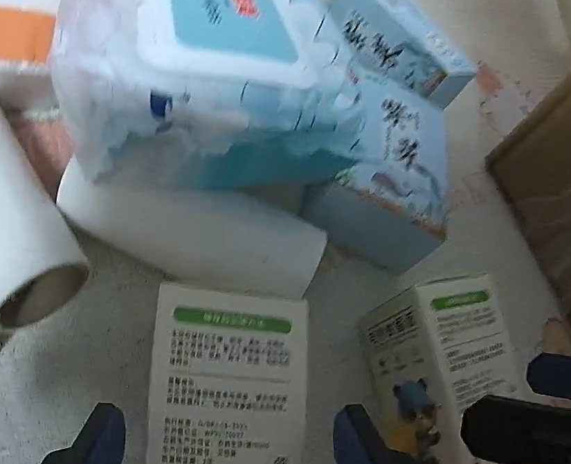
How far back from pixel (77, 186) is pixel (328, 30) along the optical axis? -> 27 millimeters
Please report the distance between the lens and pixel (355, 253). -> 207 millimeters
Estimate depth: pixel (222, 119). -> 123 millimeters
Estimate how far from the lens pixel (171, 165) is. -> 131 millimeters
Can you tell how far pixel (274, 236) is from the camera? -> 153 millimeters
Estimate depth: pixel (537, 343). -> 242 millimeters
